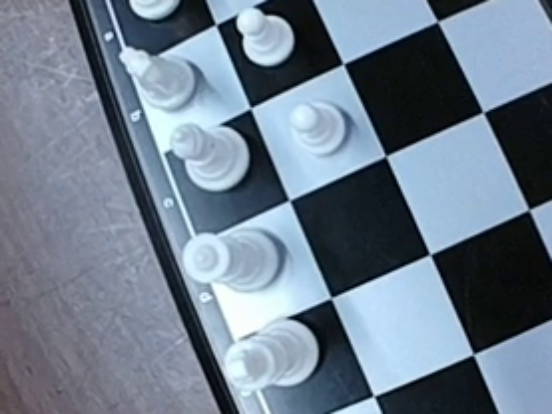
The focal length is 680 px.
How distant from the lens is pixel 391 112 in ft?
0.645

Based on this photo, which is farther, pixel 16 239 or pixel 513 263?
pixel 16 239

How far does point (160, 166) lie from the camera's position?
0.701 ft

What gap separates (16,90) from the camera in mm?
251

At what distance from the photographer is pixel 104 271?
0.768 feet

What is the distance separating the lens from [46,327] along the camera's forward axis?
0.238m

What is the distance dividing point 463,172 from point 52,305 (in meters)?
0.152

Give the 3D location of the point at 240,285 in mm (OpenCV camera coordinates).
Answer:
(-11, 23, 197)

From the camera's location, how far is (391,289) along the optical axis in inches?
7.56

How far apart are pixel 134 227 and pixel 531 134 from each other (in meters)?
0.134

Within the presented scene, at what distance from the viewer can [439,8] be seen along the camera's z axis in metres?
0.196

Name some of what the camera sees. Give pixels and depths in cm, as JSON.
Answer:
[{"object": "board", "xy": [499, 279], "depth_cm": 18.5}]

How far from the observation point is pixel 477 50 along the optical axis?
0.630ft

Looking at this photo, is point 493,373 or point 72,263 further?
point 72,263

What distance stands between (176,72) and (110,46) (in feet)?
0.109

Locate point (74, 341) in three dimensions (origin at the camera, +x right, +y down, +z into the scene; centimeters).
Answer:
(-7.3, 4.8, 23.5)

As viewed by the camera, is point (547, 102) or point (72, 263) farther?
point (72, 263)

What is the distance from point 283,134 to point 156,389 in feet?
0.320
